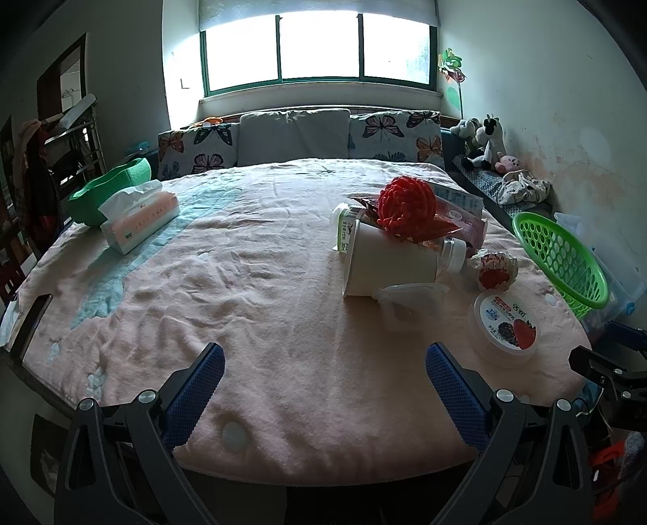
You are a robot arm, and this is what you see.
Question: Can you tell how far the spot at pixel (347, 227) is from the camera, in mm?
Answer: About 281 mm from the camera.

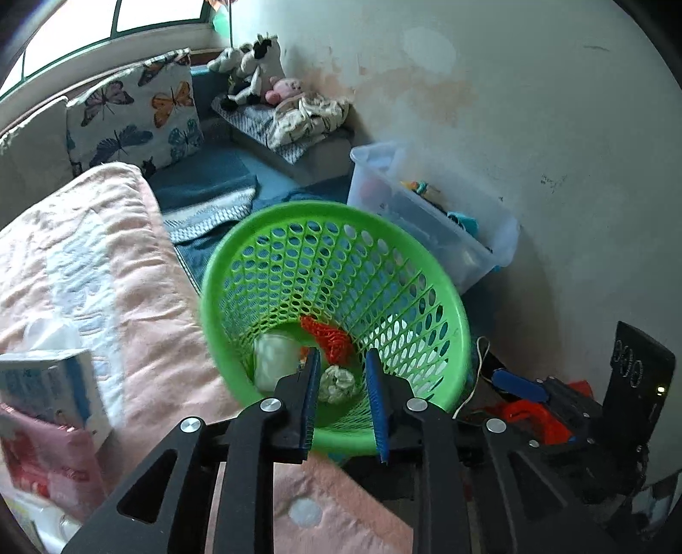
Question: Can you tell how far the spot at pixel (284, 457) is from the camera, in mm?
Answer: About 63 mm from the camera.

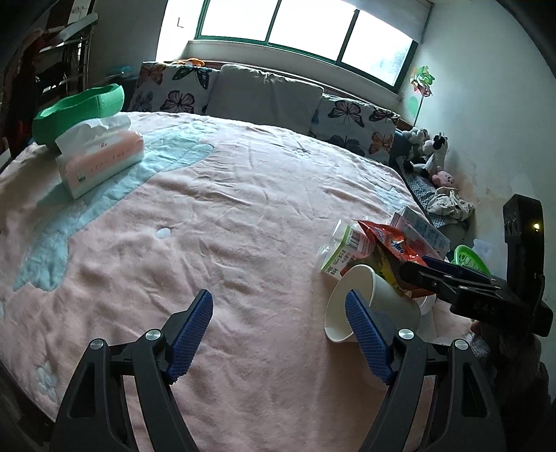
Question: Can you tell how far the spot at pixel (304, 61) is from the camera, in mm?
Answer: About 1367 mm from the camera.

